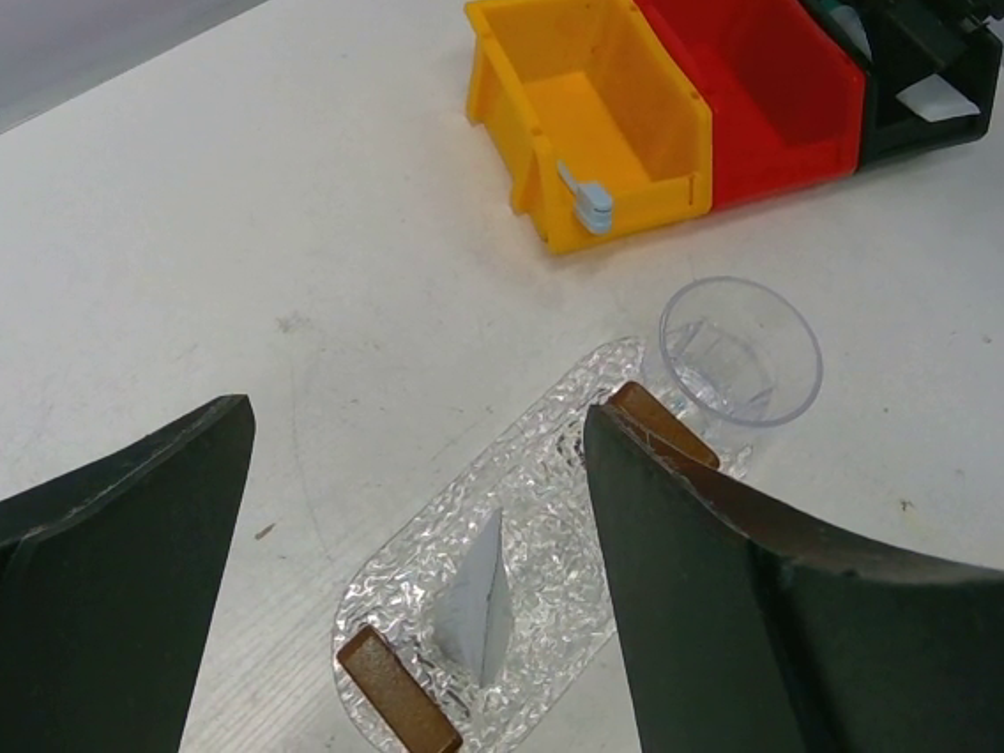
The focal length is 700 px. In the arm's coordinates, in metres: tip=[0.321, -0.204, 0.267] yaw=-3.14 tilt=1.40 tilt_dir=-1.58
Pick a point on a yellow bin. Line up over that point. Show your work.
Yellow bin: pixel (596, 124)
Where the gripper would land: (399, 600)
Offset right in the image: about 0.137 m
Offset up in the image: about 0.348 m
Image right, in the arm's axes = (cos(yaw), sin(yaw)) = (cos(-3.14), sin(-3.14)) = (-1.000, -0.002)
Image up, in the arm's axes = (-sin(yaw), cos(yaw)) = (0.002, -1.000)
Move = offset right * image right + offset up * image up = 0.137 * (-1.000, -0.002) + 0.348 * (0.002, -1.000) = (-0.136, -0.348) m
New position = tip + move = (0.321, -0.204) + (-0.136, -0.348) = (0.185, -0.552) m
Distance to move = sqrt((-0.136)^2 + (-0.348)^2) = 0.374 m
Already lined up (within 0.02 m)? 0.374 >= 0.02, so no
